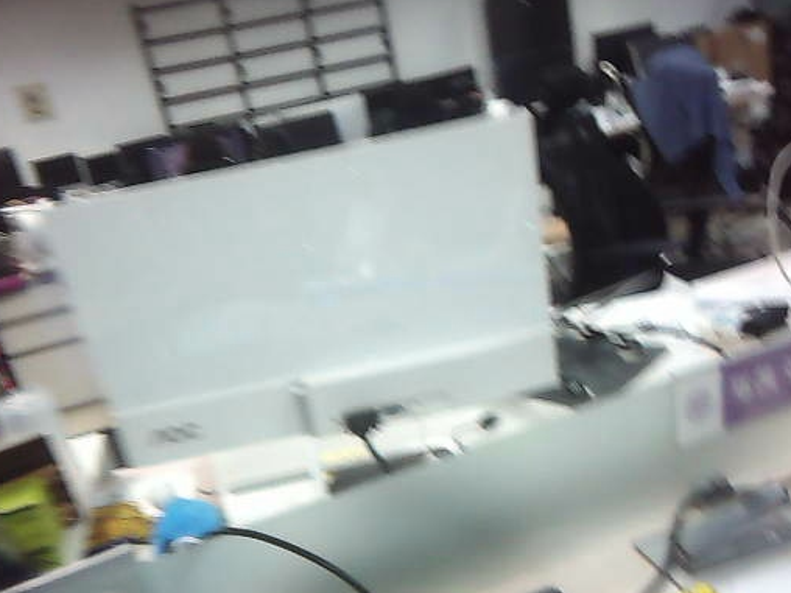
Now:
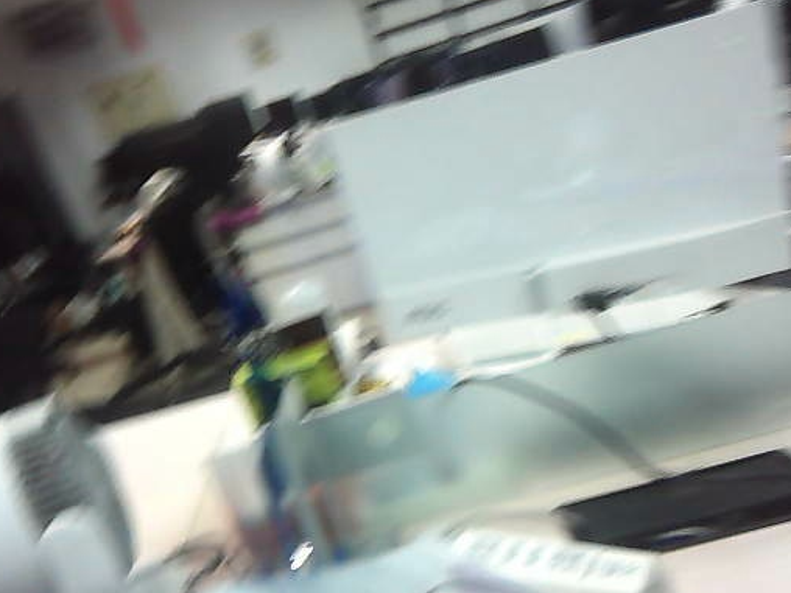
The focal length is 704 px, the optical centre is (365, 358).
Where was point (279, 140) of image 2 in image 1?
[49, 202]
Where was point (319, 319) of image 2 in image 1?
[41, 443]
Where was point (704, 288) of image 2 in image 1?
[473, 407]
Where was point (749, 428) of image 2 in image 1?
[523, 562]
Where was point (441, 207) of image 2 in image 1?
[190, 314]
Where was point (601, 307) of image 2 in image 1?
[371, 428]
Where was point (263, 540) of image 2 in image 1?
out of view
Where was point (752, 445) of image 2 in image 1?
[526, 583]
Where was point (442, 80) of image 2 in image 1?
[228, 156]
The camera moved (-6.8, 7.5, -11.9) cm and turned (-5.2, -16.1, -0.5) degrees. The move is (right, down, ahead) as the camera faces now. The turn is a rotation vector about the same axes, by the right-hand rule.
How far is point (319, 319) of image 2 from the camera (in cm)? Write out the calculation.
Same point in image 1: (41, 443)
Lens distortion: small
Corrected for the turn = (41, 443) rotated by (5.2, 16.1, 0.5) degrees = (259, 372)
Parallax in x = 259 - 319 = -60 px
Pixels from centre = 259 - 365 = -106 px
Depth = (focal length × move right - pixels from centre × move ahead) / parallax = (704 × (-6.8) - (-106) × (-11.9)) / (-60) = (-4787.2 - 1261.4) / (-60) = -6048.6 / (-60) = 100.8 cm
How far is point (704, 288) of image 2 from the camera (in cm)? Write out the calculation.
Same point in image 1: (473, 407)
Lens distortion: small
Corrected for the turn = (473, 407) rotated by (5.2, 16.1, 0.5) degrees = (690, 346)
Parallax in y = 346 - 288 = 58 px
Pixels from centre = 346 - 358 = -12 px
Depth = (focal length × move down - pixels from centre × move ahead) / parallax = (704 × 7.5 - (-12) × (-11.9)) / 58 = (5280 - 142.8) / 58 = 5137.2 / 58 = 88.6 cm
